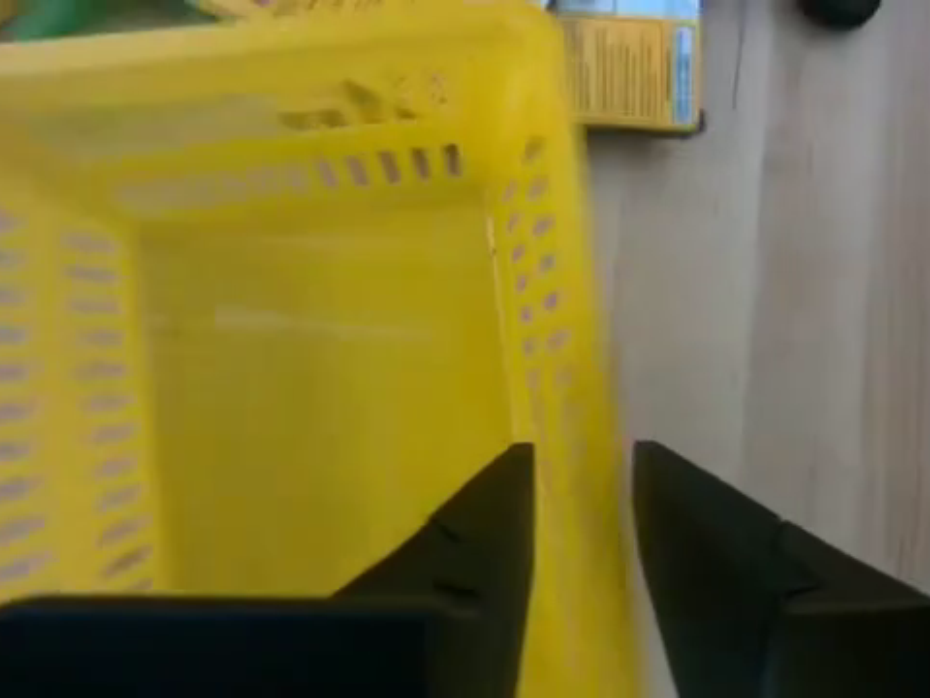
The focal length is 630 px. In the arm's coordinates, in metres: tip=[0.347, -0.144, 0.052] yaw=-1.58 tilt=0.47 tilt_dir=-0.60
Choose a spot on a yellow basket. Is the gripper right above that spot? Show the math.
Yellow basket: pixel (250, 309)
Where the gripper would land: (588, 464)
Error right in the picture ≈ -0.065 m
Error up in the picture ≈ 0.032 m
Picture right, in the arm's axes = (cos(yaw), sin(yaw)) = (cos(-1.58), sin(-1.58)) = (-0.009, -1.000)
Picture up, in the arm's axes = (-sin(yaw), cos(yaw)) = (1.000, -0.009)
Move = error right × picture right + error up × picture up = -0.065 × (-0.009, -1.000) + 0.032 × (1.000, -0.009) = (0.033, 0.065) m
Target = tip + move = (0.347, -0.144) + (0.033, 0.065) = (0.380, -0.079) m
Distance to move = √(0.033² + 0.065²) = 0.073 m
Lined up (within 0.02 m)? 0.073 ≥ 0.02, so no
